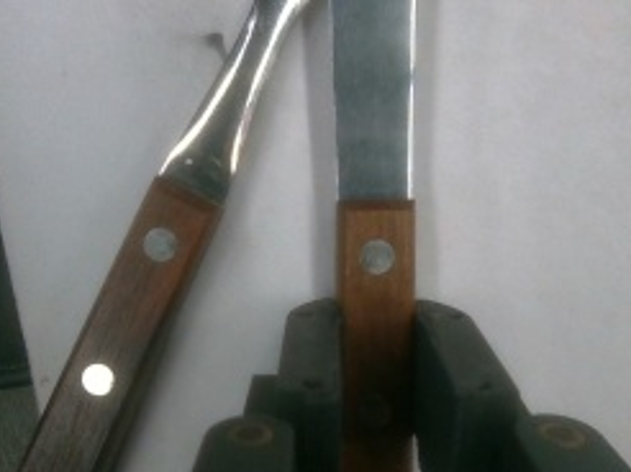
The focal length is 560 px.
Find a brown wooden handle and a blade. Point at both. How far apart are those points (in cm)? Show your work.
Brown wooden handle: at (78, 437), depth ≈ 10.6 cm
Blade: at (375, 134), depth ≈ 8.7 cm
Offset across the image ≈ 7.5 cm
Depth offset = 10.6 − 8.7 = 1.9 cm
Distance = √(offset across the image² + depth offset²) = √(7.5² + 1.9²) = 7.7 cm
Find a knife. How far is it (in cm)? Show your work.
Position in the image: (388, 298)
Edge pixels: (342, 307), (414, 307)
Size in the image = 414 − 342 = 72 px
Real size ≈ 1.1 cm
Distance = focal length × real size ÷ size in the image = 560 × 1.1 ÷ 72 = 8.6 cm
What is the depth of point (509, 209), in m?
0.110
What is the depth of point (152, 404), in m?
0.112
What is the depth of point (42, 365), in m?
0.110
